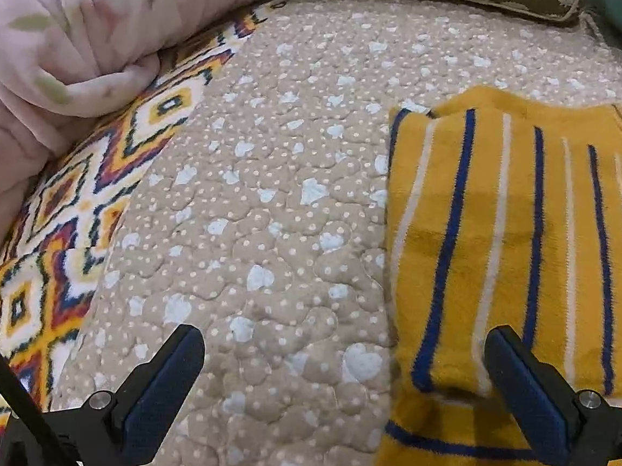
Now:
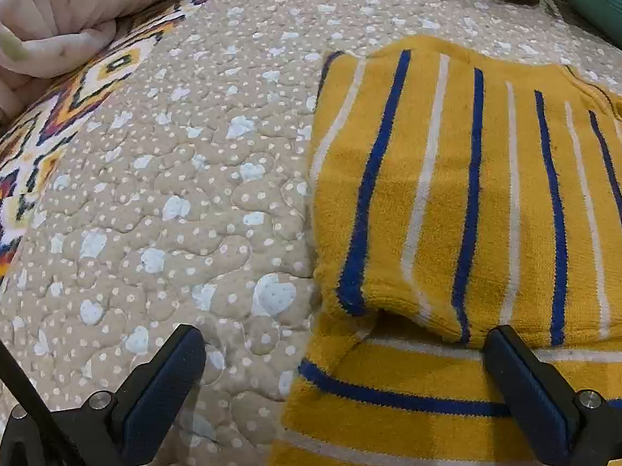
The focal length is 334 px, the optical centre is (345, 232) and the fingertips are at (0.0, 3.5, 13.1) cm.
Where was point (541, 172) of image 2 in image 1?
[594, 238]
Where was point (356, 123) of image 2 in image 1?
[430, 200]
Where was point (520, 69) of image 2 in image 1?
[573, 116]
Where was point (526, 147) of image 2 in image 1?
[581, 211]
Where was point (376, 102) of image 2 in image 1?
[447, 175]
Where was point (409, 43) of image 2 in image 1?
[471, 98]
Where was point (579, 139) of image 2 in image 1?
out of view
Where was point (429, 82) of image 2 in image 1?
[495, 150]
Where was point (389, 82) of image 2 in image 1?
[458, 151]
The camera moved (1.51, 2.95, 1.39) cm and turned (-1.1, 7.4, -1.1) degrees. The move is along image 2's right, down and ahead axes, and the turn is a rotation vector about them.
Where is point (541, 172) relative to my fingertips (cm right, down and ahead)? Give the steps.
Match in image 1: (594, 238)
Lens distortion: too large to triangulate
Depth by eye ≈ 13.2 cm
Right of the camera ≈ 8.9 cm
Down from the camera ≈ -2.7 cm
Offset = (right, down, depth) − fingertips = (8.9, -2.7, 13.2) − (0.0, 3.5, 13.1) = (8.9, -6.2, 0.1) cm
Is that point where the fingertips would close? no
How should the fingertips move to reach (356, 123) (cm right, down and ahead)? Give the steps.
Match in image 1: (430, 200)
Lens distortion: small
Corrected for the turn = (430, 200) rotated by (1.1, -7.4, 1.1) degrees = (386, 196)
Parallax in y = 196 − 123 = 73 px
Pixels from centre = 196 − 232 = -36 px
Depth = (focal length × move down − pixels from centre × move ahead) ÷ parallax = (334 × 2.95 − (-36) × 1.39) ÷ 73 = (985.3 − (-50.04)) ÷ 73 = 1035.34 ÷ 73 = 14.2 cm
Right of the camera ≈ 0.5 cm
Down from the camera ≈ -4.8 cm
Offset = (right, down, depth) − fingertips = (0.5, -4.8, 14.2) − (0.0, 3.5, 13.1) = (0.5, -8.3, 1.1) cm
Is that point where the fingertips would close? no
